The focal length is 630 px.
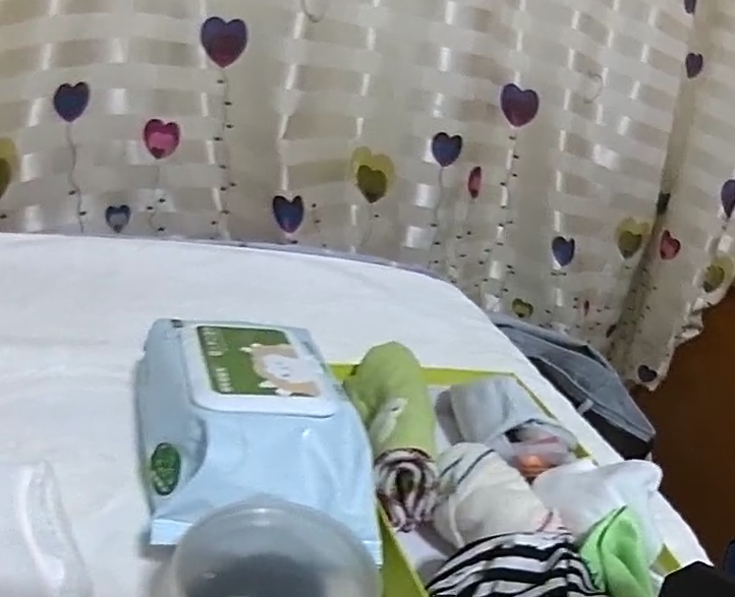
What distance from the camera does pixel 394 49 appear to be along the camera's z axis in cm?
75.5

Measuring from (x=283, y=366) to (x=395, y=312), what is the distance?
277 millimetres

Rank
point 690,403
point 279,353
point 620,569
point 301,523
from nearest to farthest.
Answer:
point 301,523, point 620,569, point 279,353, point 690,403

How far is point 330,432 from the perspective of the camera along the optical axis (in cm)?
25.8

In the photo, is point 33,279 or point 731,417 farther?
point 731,417

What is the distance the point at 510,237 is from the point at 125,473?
0.80m

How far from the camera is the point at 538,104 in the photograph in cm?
88.4

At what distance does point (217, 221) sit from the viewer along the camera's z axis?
2.649 ft

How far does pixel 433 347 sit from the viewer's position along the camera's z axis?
50.8 cm

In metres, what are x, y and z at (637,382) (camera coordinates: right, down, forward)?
(0.496, 0.134, 1.070)

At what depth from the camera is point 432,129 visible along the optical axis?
0.80 metres

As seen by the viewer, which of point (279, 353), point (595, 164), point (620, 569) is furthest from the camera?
point (595, 164)

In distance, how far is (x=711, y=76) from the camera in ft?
2.87

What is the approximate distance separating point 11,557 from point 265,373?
13.4 centimetres

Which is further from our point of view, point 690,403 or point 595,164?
point 690,403

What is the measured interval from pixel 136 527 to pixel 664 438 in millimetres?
1078

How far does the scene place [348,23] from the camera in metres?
0.71

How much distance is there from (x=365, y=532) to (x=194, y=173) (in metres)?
0.61

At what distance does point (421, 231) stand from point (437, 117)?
0.540ft

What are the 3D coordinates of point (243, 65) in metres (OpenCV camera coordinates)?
(-0.142, -0.287, 0.713)

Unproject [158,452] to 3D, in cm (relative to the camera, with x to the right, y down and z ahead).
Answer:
(-9.3, 6.6, 26.2)

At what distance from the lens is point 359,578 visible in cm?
19.2

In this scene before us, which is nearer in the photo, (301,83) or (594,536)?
(594,536)
